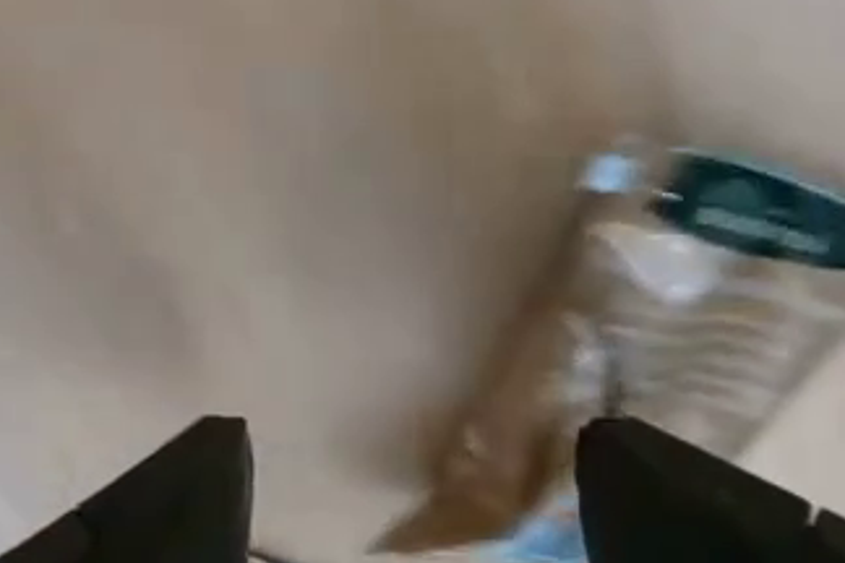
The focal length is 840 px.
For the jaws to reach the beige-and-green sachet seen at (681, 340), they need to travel 4.2 cm right, 0.5 cm up and 1.9 cm forward.
